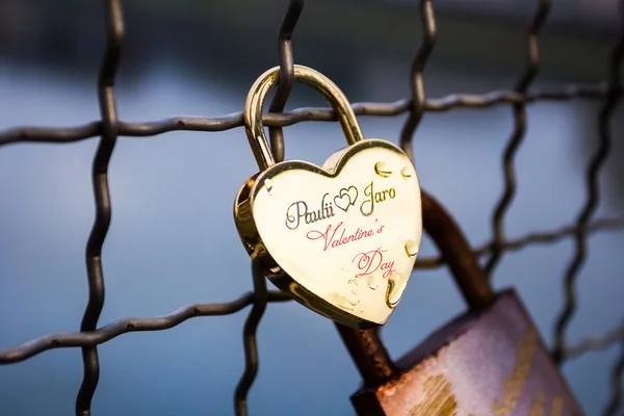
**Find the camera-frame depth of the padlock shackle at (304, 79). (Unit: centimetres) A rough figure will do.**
26 centimetres

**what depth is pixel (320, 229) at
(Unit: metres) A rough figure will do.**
0.24 metres

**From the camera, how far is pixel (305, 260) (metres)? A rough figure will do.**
0.24 metres

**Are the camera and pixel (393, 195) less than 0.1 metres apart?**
No

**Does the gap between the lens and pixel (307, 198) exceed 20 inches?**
No

